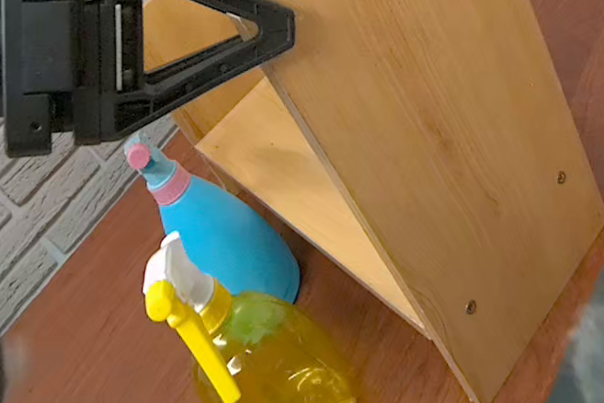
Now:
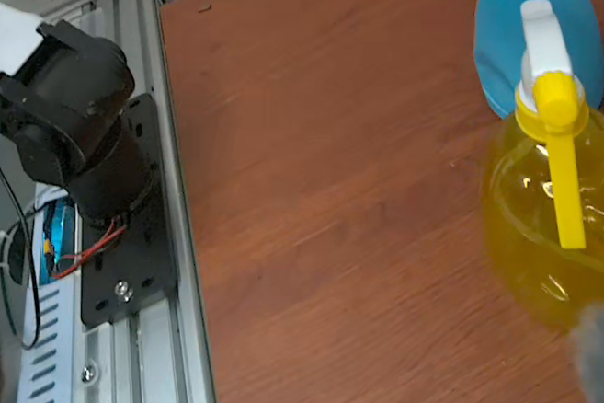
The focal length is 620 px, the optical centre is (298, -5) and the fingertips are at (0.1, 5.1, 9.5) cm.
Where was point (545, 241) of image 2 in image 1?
out of view
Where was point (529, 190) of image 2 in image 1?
[244, 379]
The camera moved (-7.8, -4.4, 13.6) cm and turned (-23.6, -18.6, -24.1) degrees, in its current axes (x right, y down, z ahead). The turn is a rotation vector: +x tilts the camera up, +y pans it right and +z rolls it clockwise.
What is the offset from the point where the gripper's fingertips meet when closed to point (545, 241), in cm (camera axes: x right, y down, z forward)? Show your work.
Same point in image 1: out of view, so can't triangulate
Estimated depth ~ 30.9 cm
Right of the camera ~ 12.4 cm
Down from the camera ~ 11.5 cm
Offset = (right, down, depth) - fingertips = (12.4, 11.5, 30.9) - (0.1, 5.1, 9.5) = (12.3, 6.4, 21.4) cm
Between the fingers? no
